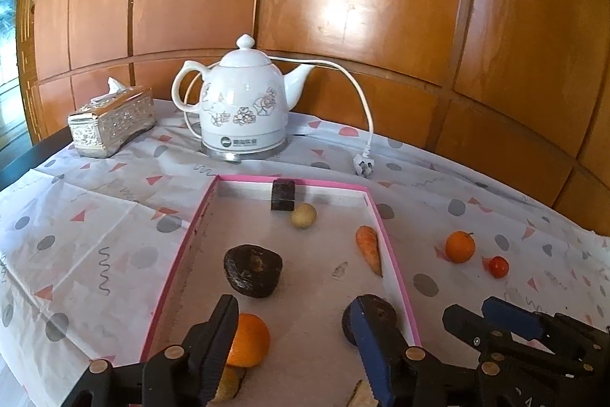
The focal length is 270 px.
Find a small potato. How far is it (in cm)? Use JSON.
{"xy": [304, 216], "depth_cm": 27.2}
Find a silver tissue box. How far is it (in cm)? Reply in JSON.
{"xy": [108, 122], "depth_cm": 36.8}
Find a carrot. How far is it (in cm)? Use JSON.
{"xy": [366, 237], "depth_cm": 25.8}
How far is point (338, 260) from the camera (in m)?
0.253
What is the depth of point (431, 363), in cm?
6.8
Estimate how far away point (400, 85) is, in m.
0.409
